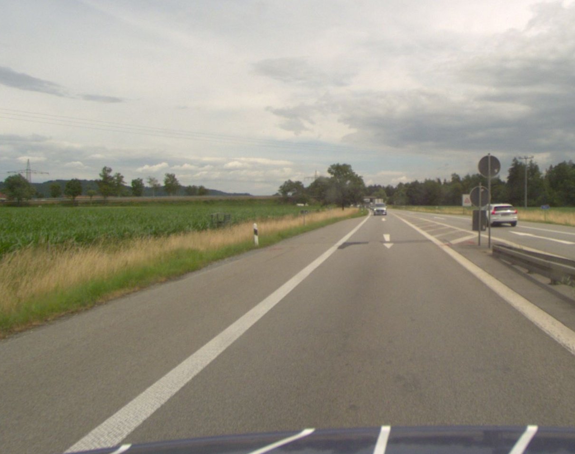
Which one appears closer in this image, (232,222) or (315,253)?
(315,253)

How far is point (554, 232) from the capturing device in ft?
64.1

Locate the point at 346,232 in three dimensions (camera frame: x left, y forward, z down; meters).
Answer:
(-3.72, 25.88, 0.34)

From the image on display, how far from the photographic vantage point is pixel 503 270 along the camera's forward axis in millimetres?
9709

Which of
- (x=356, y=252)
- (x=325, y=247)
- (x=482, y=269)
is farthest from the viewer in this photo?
(x=325, y=247)

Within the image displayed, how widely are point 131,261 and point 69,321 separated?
8.62 metres

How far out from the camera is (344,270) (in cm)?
1116

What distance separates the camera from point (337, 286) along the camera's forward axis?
9.09 m

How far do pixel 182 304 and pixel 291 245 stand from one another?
1087 cm

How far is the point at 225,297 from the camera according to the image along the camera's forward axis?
869 cm

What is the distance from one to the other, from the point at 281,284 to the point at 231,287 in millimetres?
1077

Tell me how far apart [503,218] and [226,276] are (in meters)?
16.9

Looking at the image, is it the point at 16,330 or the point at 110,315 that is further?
the point at 110,315

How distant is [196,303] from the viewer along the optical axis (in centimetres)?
839

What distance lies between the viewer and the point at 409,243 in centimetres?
1759

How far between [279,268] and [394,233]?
13054mm

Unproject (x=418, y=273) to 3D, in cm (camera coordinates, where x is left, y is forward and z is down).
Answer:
(-315, 993, 113)

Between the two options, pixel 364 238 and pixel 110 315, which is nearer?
pixel 110 315

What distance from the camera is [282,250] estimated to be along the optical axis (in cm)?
1731

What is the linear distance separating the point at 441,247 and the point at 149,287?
1013cm

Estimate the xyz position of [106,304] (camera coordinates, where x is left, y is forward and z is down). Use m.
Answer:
(3.04, 8.69, 1.35)

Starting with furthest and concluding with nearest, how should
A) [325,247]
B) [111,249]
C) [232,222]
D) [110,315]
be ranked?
[232,222] → [111,249] → [325,247] → [110,315]

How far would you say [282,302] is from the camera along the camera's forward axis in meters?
7.89
